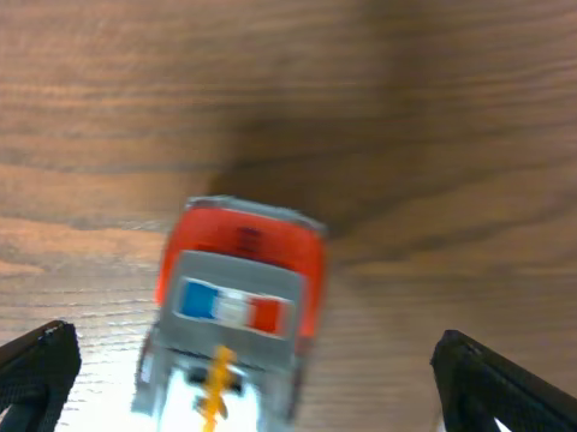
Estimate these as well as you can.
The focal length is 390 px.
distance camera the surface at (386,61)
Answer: 18.8 cm.
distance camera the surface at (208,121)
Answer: 18.0 cm.
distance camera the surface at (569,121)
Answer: 19.4 cm.
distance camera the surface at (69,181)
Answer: 17.3 cm.
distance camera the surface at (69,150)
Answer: 17.4 cm.
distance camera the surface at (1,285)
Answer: 16.8 cm.
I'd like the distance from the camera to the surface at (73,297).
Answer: 17.0 cm.
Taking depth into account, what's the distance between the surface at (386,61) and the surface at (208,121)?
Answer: 8.9 cm.
